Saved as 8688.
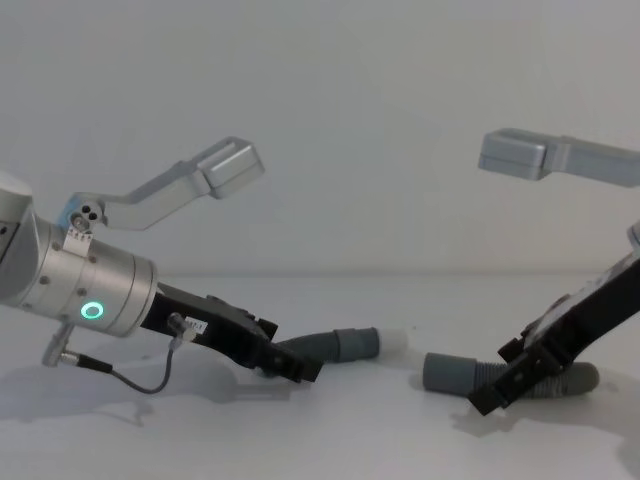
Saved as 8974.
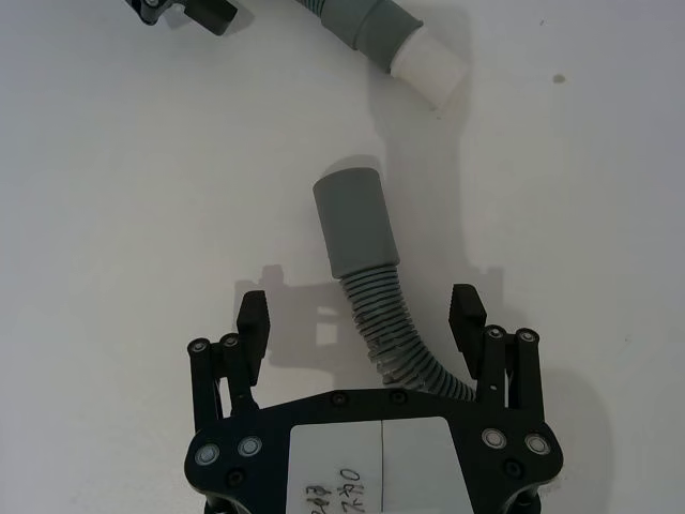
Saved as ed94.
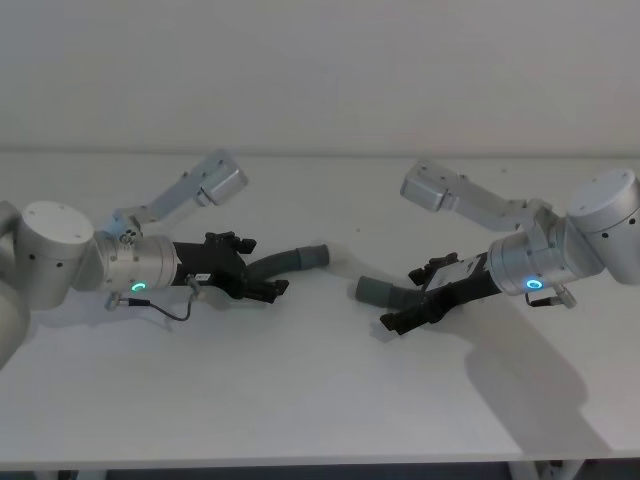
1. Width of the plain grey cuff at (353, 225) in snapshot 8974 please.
Around 24 mm
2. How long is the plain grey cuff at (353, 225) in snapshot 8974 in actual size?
Around 37 mm
